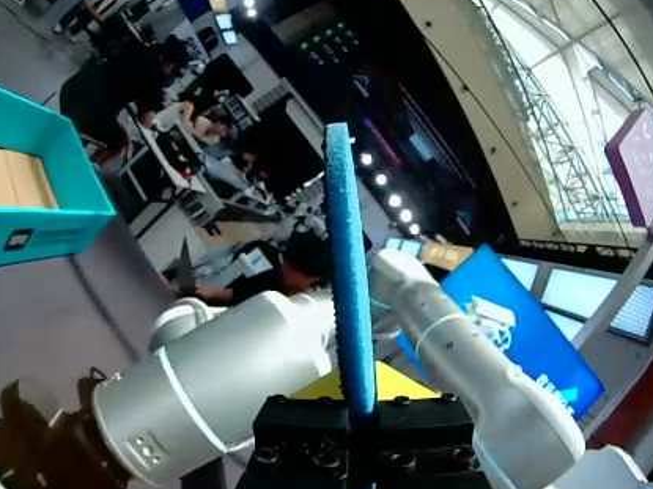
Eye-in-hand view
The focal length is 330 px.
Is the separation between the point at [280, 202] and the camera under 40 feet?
Yes.
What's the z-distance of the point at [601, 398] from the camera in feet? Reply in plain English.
About 5.0 feet from the camera.
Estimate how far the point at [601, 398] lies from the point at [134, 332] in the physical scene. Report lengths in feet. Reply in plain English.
About 8.5 feet apart.
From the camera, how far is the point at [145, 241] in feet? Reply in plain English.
It's 7.9 feet away.
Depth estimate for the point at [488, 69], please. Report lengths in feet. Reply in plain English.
That's 15.9 feet.
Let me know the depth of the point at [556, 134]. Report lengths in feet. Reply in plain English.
13.5 feet from the camera.
